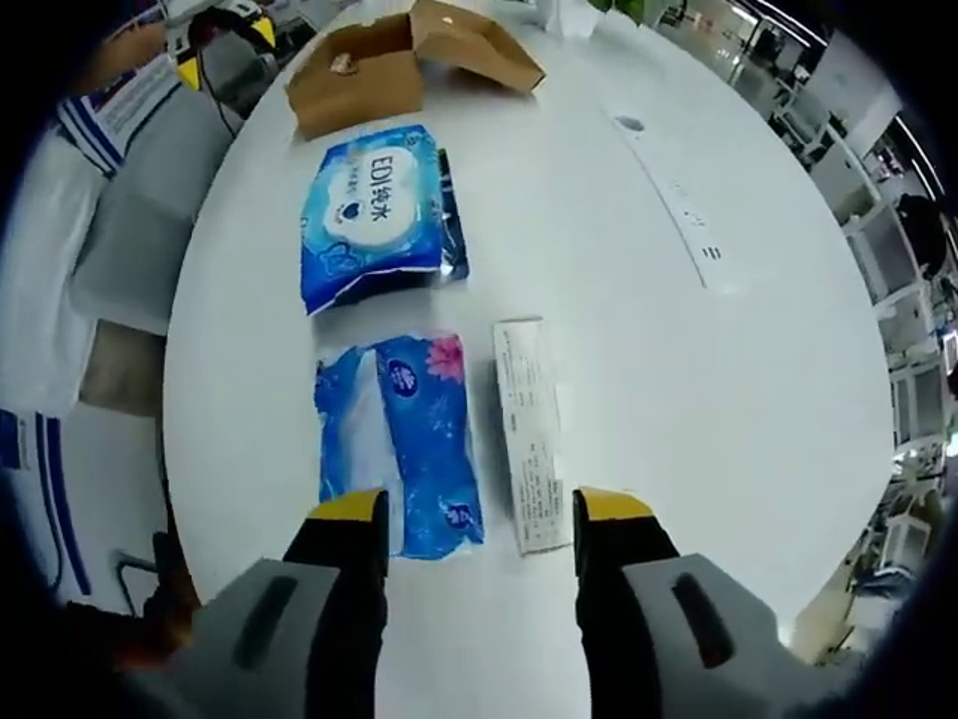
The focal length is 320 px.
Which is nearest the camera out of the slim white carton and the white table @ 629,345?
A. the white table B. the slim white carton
B
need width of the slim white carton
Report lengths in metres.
0.026 meters.
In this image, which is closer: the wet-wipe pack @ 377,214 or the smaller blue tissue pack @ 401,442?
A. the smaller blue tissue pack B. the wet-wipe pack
A
